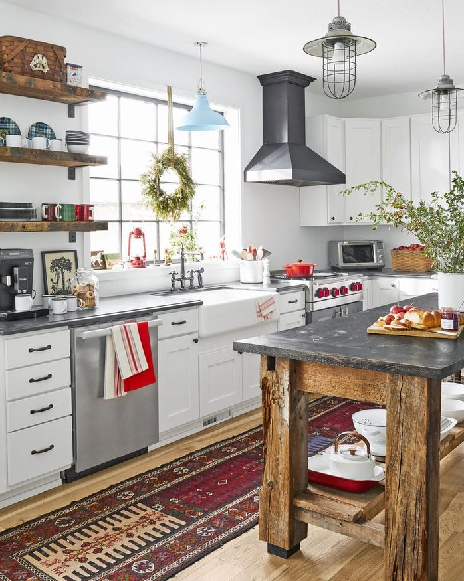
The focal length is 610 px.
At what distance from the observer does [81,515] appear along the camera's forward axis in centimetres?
293

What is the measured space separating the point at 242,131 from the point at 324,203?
1.17 meters

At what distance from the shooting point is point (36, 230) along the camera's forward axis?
352 cm

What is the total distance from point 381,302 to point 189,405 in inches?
106

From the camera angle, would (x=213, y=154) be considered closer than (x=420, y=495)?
No

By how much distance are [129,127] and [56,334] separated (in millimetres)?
2109

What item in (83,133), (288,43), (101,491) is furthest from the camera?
(288,43)

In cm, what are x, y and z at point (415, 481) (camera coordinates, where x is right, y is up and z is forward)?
(64, -67, 215)

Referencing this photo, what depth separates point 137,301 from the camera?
399cm

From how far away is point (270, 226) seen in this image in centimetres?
581

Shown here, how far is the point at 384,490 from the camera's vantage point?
7.65 ft

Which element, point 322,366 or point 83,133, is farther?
point 83,133

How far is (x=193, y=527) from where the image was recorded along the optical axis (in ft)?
9.20

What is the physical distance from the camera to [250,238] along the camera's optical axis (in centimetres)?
555

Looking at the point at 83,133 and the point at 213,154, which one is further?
the point at 213,154

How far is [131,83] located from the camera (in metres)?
4.36

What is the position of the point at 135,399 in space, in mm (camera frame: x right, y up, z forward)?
(-562, -633, 3566)

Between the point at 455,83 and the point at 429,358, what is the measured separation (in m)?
4.78

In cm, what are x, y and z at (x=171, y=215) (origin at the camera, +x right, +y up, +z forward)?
(-47, 58, 474)

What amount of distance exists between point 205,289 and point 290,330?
7.15ft

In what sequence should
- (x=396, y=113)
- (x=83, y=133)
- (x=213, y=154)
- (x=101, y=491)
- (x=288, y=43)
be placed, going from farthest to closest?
(x=396, y=113), (x=213, y=154), (x=288, y=43), (x=83, y=133), (x=101, y=491)

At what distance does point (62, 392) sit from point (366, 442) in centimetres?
160

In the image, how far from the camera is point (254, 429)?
416 cm
